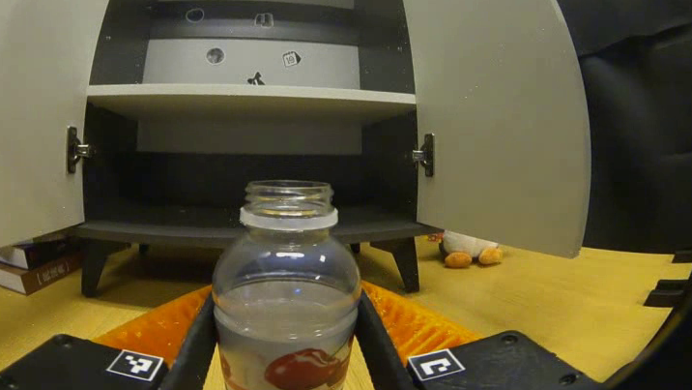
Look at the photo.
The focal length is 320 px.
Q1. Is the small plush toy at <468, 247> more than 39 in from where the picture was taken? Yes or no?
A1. No

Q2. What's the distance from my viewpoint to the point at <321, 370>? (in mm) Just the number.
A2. 110

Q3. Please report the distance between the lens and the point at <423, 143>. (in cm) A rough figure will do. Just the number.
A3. 41

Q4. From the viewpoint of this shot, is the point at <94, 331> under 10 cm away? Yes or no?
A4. No

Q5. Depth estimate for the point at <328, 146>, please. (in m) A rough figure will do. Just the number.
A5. 0.62

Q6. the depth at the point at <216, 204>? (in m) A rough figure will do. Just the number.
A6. 0.56

